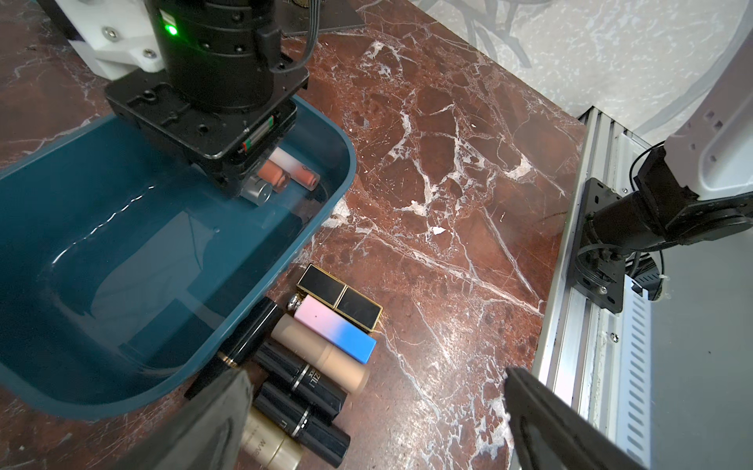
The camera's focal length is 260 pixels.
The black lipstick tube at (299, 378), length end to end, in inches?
3.0 inches

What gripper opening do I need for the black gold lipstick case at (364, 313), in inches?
0.9 inches

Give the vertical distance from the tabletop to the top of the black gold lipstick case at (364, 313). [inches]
0.9 inches

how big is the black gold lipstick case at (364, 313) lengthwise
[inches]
2.9 inches

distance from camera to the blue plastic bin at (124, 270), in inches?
8.3 inches

